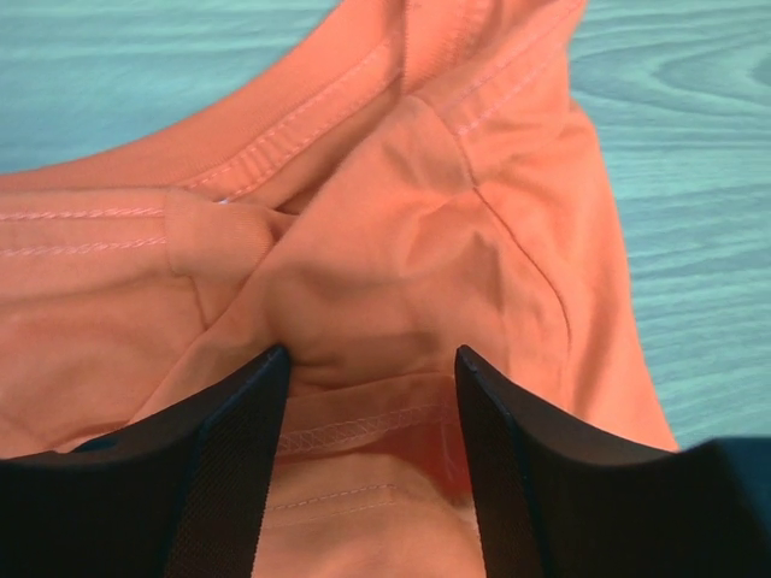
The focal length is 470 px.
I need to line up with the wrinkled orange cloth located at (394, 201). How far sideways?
right 0.8 cm

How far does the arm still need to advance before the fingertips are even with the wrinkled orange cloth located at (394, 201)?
about 3.0 cm

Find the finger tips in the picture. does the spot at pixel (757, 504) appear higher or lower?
lower

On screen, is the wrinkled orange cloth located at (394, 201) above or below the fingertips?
above

